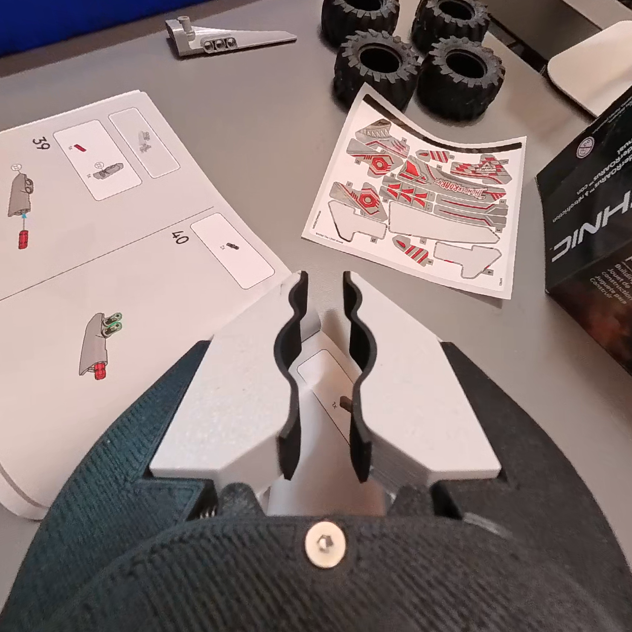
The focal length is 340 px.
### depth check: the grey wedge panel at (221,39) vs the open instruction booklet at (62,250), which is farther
The grey wedge panel

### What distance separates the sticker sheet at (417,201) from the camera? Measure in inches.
Around 8.1 inches

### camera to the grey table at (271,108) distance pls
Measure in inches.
Around 8.6 inches

